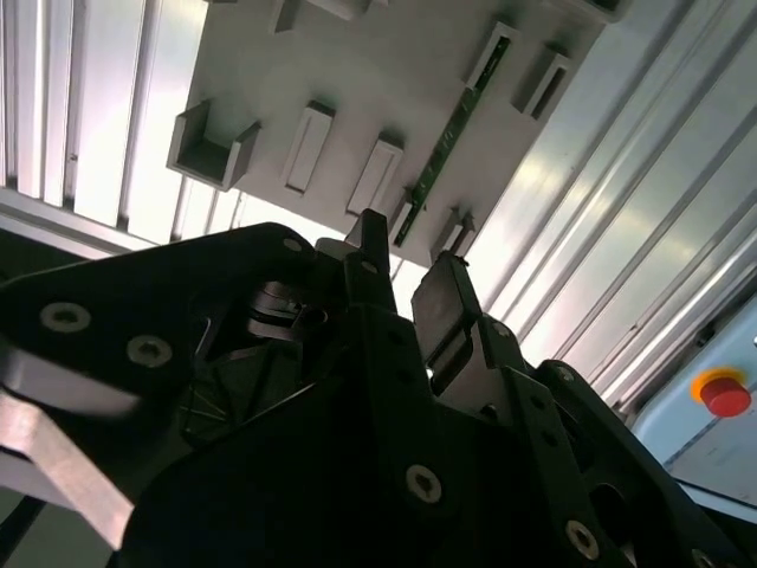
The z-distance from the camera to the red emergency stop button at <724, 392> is 33.3 cm.
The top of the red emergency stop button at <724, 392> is 5.5 cm above the table.
